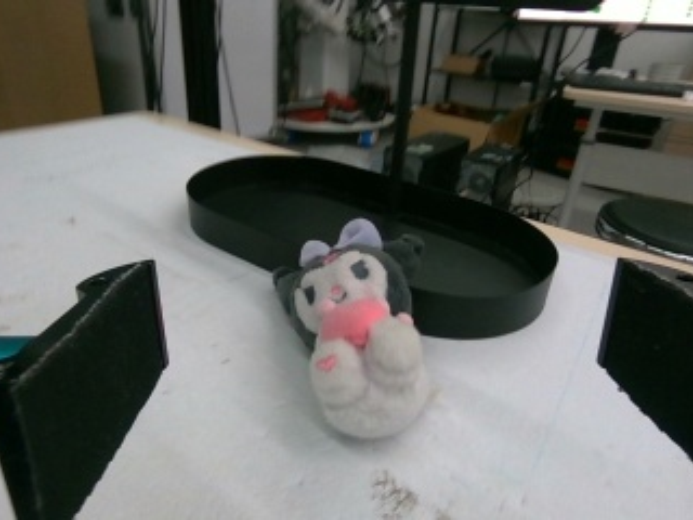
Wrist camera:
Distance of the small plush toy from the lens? 7.5 in.
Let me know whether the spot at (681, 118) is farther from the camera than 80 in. Nope.
